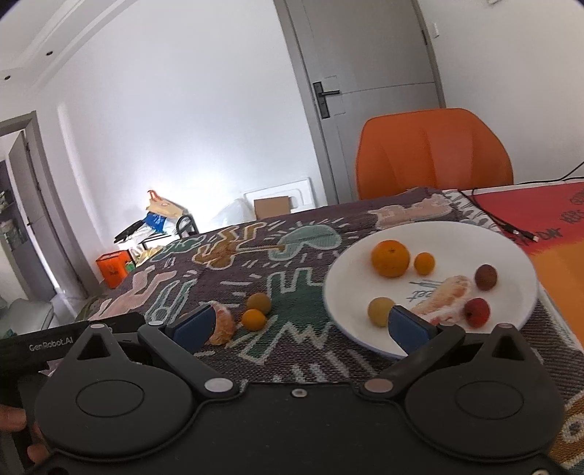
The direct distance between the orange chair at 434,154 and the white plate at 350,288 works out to 640 mm.
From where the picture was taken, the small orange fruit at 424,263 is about 272 mm away.
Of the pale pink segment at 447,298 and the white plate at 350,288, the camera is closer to the pale pink segment.
